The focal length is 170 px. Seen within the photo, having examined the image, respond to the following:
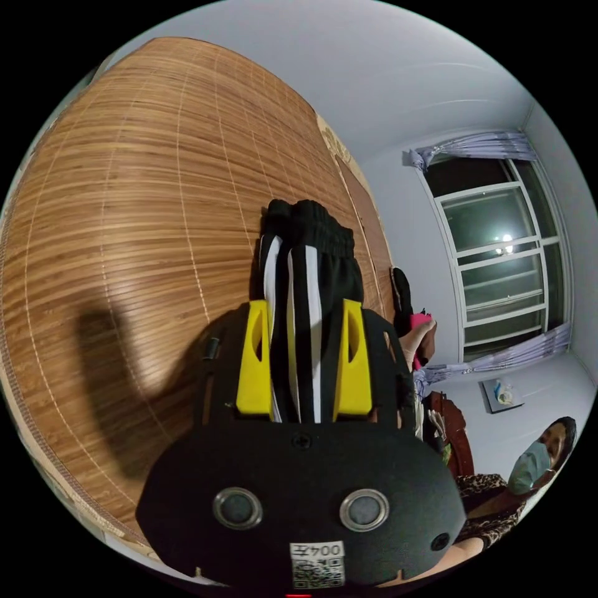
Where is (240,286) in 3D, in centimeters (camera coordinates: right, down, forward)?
(-6.4, -2.0, 18.2)

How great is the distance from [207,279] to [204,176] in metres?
0.13

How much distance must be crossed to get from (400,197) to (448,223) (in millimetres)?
718

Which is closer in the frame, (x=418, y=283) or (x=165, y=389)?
(x=165, y=389)

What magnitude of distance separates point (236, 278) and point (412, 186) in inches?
104.94

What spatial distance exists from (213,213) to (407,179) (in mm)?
2686

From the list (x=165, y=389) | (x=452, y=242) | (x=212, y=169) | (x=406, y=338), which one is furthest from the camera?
(x=452, y=242)

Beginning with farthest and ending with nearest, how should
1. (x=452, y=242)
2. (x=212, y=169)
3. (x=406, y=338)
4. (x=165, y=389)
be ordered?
(x=452, y=242), (x=406, y=338), (x=212, y=169), (x=165, y=389)

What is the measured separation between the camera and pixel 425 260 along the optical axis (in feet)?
6.21

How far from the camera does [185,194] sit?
0.14 m

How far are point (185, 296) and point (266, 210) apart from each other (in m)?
0.17

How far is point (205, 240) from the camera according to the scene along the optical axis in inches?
6.02

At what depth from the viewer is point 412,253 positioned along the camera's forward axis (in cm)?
195.5

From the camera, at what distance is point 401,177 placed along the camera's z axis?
1.75 meters

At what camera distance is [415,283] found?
2.02 meters

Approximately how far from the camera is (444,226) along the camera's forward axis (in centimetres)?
165.9

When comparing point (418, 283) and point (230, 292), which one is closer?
point (230, 292)

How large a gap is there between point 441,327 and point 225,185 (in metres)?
2.74

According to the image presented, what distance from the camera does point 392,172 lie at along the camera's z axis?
178.8 centimetres

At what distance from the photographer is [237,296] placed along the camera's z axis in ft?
0.58

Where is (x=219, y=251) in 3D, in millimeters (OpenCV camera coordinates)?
(-84, -55, 166)

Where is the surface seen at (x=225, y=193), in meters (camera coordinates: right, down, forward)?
(-0.091, -0.137, 0.178)
